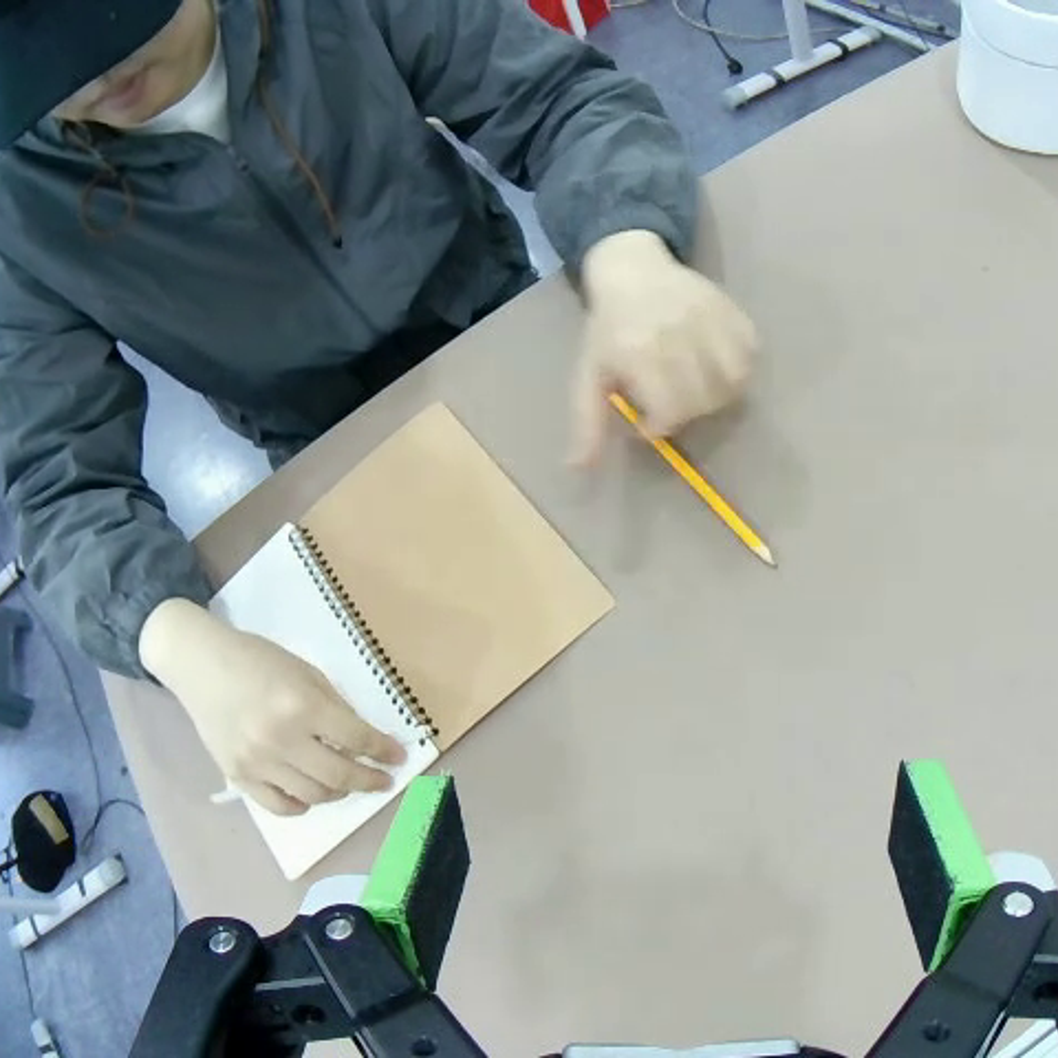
Let's figure out how wide the paper at [468, 585] is.
(A) 22.6 cm
(B) 13.2 cm
(C) 38.5 cm
(B)
What's the length of the vector from the notebook at [424, 585] to the pencil at [737, 523]?
(A) 10.8 cm
(B) 20.4 cm
(C) 38.7 cm
(B)
Give me the range from the camera to the notebook at [424, 585].
(A) 50.7 cm
(B) 12.2 cm
(C) 24.8 cm
(A)
